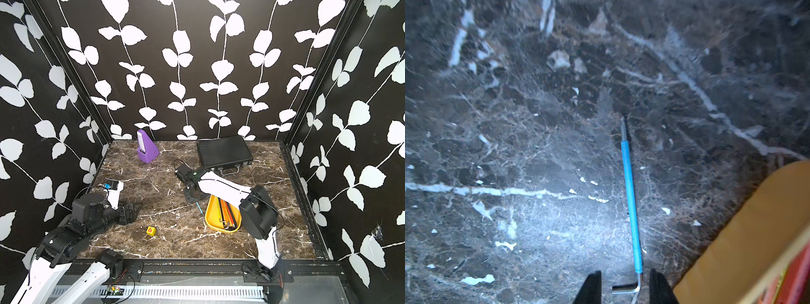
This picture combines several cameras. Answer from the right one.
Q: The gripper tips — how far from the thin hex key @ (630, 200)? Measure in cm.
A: Close to 7.4 cm.
